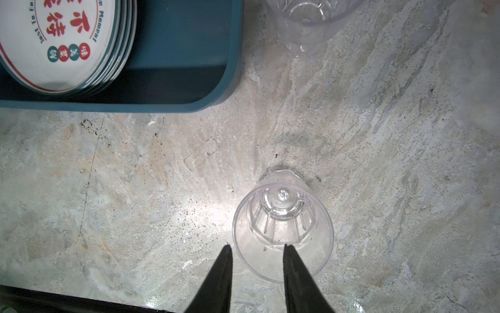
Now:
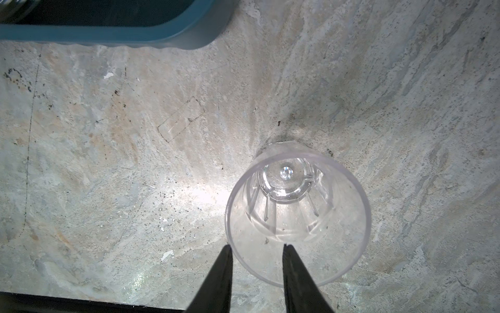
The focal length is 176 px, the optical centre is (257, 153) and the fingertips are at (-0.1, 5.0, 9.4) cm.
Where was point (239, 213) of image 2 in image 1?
[244, 227]
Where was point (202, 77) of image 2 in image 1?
[218, 122]
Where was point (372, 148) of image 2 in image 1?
[352, 174]
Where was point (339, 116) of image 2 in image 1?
[323, 150]
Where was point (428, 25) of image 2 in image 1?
[386, 82]
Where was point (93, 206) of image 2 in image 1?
[131, 221]
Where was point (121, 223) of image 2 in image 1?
[152, 235]
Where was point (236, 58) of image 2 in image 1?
[243, 108]
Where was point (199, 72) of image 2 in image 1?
[216, 119]
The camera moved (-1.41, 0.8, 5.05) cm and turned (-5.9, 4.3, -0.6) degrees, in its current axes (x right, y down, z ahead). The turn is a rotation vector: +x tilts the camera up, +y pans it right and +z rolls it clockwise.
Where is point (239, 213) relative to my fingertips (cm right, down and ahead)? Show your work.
Match in image 1: (244, 227)
Lens distortion: small
Corrected for the turn = (244, 227) rotated by (5.9, -4.3, 0.6) degrees = (231, 207)
Parallax in x = 231 - 239 = -8 px, too small to triangulate
Estimated depth ≈ 11.9 cm
Right of the camera ≈ -1.2 cm
Down from the camera ≈ 3.8 cm
From the fingertips = (right, down, depth) - fingertips = (-1.2, 3.8, 11.9) - (-0.1, 5.0, 9.4) = (-1.1, -1.2, 2.5) cm
Would closing now pinch that exact spot? no
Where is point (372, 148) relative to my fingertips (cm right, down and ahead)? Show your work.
Match in image 1: (352, 174)
Lens distortion: small
Corrected for the turn = (352, 174) rotated by (5.9, -4.3, 0.6) degrees = (335, 156)
Parallax in x = 335 - 372 = -37 px
Pixels from centre = 335 - 257 = 78 px
Depth = (focal length · move right - pixels from centre · move ahead) / parallax = (176 · (-1.41) - 78 · 5.05) / (-37) = (-248.16 - 393.9) / (-37) = -642.06 / (-37) = 17.4 cm
Right of the camera = (x - centre x) · depth / focal length = (372 - 257) · 17.4 / 176 = 11.4 cm
Down from the camera = (y - centre y) · depth / focal length = (148 - 153) · 17.4 / 176 = -0.5 cm
From the fingertips = (right, down, depth) - fingertips = (11.4, -0.5, 17.4) - (-0.1, 5.0, 9.4) = (11.5, -5.5, 8.0) cm
Would closing now pinch that exact spot? no
